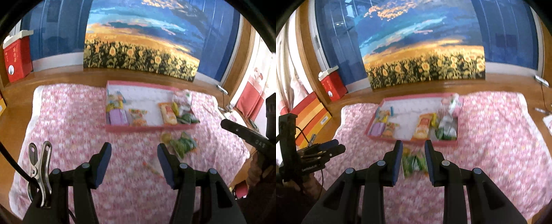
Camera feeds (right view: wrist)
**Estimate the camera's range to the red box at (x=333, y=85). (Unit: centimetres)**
approx. 51.3cm

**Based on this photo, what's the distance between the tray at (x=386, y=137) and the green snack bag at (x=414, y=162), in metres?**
approx. 0.119m

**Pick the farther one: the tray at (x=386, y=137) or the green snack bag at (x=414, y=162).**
the tray

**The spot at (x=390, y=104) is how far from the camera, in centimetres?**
approx. 41.6cm

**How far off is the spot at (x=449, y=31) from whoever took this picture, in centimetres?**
approx. 25.1cm

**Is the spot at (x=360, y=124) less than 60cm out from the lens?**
yep

